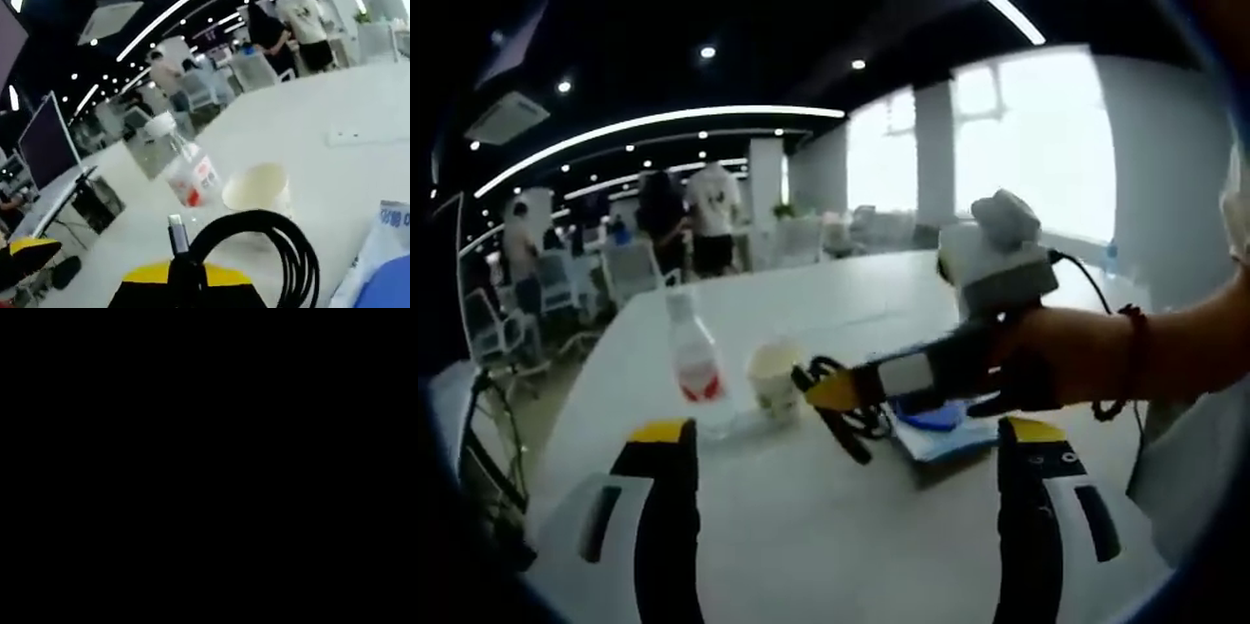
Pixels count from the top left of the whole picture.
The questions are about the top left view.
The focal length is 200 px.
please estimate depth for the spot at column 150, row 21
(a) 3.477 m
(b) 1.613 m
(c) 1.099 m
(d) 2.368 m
a
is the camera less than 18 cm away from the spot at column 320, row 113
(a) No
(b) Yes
a
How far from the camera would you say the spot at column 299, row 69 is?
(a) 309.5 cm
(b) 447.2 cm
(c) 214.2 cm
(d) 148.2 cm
c
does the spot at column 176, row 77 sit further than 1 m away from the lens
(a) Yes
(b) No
a
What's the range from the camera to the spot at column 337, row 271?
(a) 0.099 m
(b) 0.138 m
b
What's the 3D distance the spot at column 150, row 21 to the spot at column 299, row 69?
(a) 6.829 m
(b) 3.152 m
b
